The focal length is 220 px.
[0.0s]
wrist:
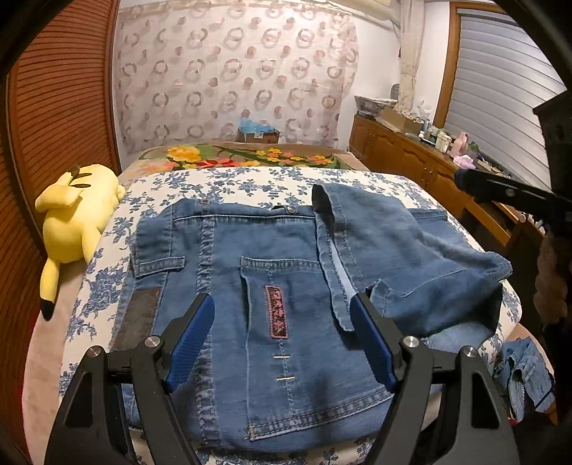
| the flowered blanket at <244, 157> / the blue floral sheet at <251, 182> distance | 0.92m. |
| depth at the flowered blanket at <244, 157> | 1.21m. |
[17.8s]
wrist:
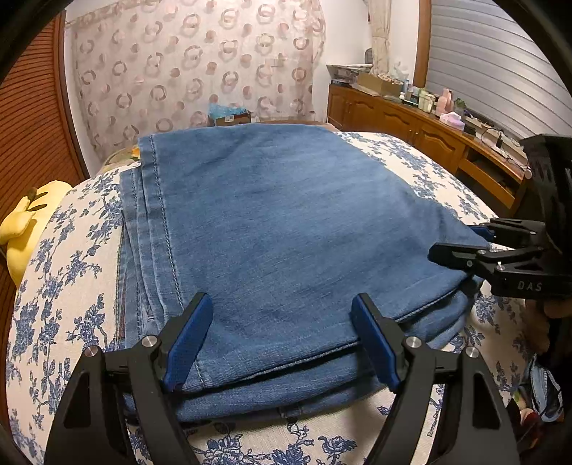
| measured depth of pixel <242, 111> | 1.67m. |
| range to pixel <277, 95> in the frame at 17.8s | 1.75m. |
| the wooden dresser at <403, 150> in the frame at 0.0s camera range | 1.52m. |
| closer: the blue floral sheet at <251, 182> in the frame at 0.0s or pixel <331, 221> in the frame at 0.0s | Pixel <331, 221> in the frame at 0.0s. |
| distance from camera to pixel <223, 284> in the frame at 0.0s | 0.18m. |
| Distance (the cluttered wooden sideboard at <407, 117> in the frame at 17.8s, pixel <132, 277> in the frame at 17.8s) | 1.62m. |
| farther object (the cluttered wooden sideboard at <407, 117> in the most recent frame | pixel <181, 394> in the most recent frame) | The cluttered wooden sideboard at <407, 117> in the most recent frame. |
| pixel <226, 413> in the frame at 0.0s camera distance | 0.10m. |
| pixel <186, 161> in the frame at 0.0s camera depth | 1.05m. |
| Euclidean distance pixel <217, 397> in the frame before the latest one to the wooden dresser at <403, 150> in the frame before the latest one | 1.88m. |
